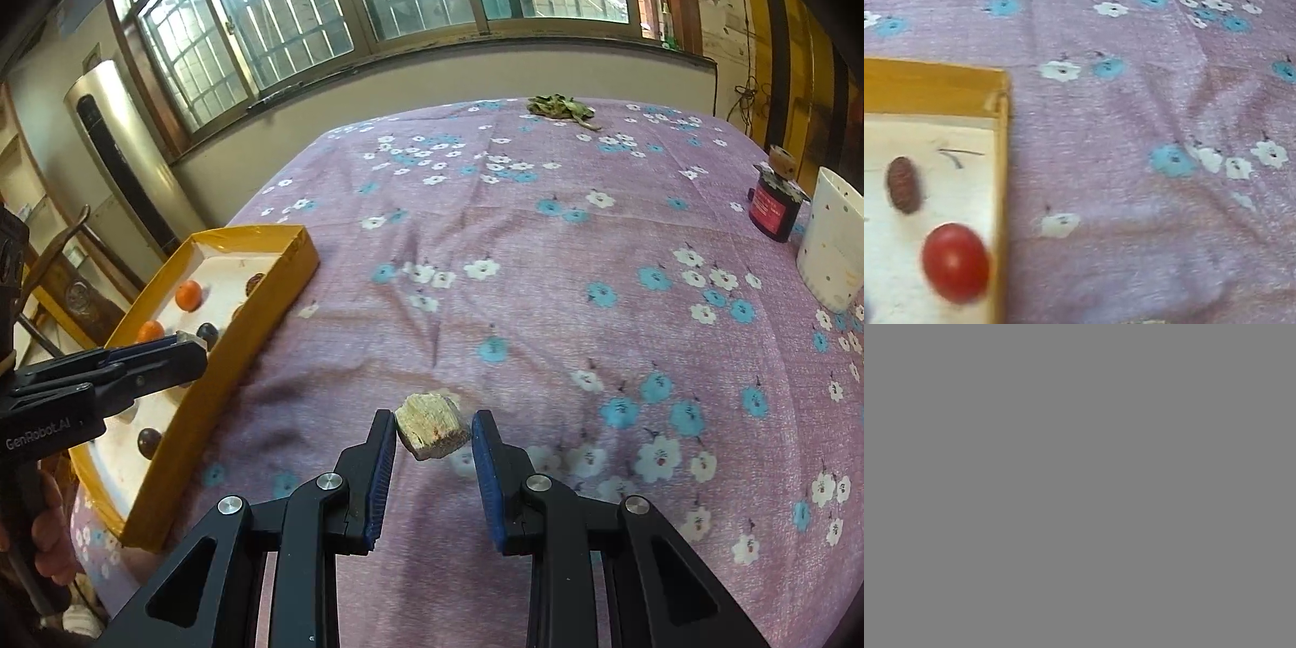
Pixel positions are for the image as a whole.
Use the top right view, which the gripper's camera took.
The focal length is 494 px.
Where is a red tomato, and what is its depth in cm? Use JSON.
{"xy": [955, 263], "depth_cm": 18.6}
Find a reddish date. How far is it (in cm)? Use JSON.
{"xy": [903, 184], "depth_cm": 21.1}
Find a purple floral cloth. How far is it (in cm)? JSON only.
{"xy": [1229, 113], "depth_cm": 30.7}
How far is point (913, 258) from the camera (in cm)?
20.7
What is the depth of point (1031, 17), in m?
0.335
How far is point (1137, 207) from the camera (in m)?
0.250
